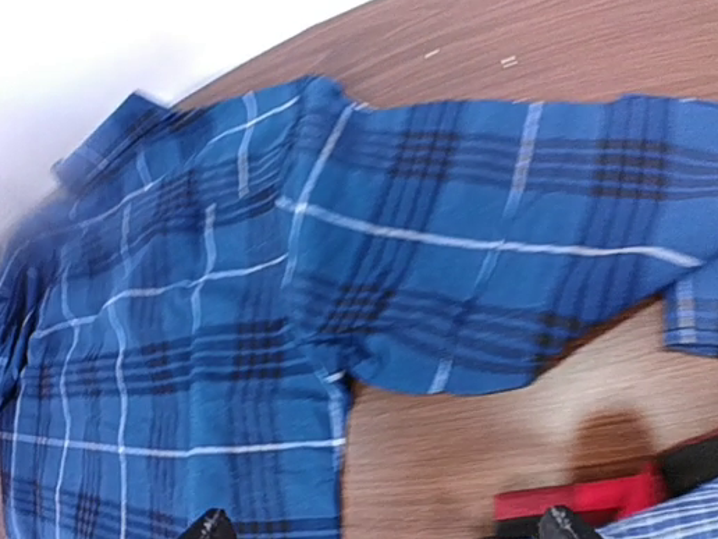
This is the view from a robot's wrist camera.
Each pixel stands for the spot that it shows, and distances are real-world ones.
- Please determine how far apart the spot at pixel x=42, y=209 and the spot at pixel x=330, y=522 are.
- approximately 62.1 cm
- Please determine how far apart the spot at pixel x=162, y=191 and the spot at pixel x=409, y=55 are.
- approximately 22.4 cm
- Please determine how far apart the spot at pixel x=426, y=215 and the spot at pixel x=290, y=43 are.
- approximately 24.4 cm
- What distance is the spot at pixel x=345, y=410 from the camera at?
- approximately 25.1 cm
